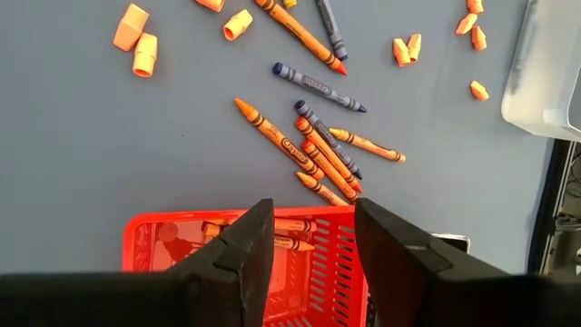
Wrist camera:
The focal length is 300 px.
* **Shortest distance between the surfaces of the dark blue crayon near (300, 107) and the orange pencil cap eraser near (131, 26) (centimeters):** 10.8
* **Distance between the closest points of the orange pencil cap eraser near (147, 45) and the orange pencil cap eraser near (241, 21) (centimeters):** 4.0
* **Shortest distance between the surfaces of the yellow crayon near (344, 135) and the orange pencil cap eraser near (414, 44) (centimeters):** 8.1
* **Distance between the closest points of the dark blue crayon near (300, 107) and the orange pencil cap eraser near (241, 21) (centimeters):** 6.1
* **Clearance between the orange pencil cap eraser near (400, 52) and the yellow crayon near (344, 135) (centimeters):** 7.3
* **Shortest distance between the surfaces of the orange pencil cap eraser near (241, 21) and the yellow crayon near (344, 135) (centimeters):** 9.8
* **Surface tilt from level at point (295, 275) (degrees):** 4
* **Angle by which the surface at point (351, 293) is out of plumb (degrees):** 6
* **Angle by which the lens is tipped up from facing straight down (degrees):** 29
